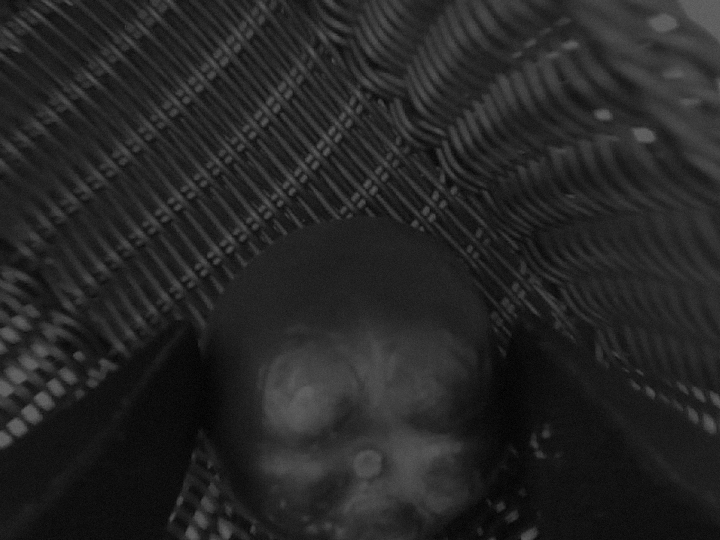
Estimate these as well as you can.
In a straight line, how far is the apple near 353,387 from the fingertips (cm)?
2.7 centimetres
